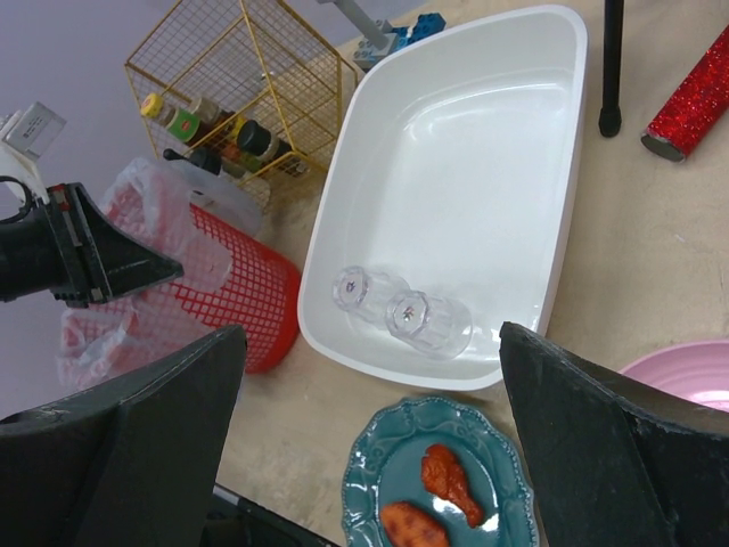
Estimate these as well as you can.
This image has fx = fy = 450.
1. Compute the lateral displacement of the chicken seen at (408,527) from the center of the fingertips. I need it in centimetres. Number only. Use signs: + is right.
3.3
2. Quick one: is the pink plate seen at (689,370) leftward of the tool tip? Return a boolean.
False
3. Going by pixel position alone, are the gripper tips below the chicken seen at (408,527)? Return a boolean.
False
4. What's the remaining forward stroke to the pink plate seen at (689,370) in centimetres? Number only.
7.0
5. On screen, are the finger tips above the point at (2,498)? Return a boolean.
True
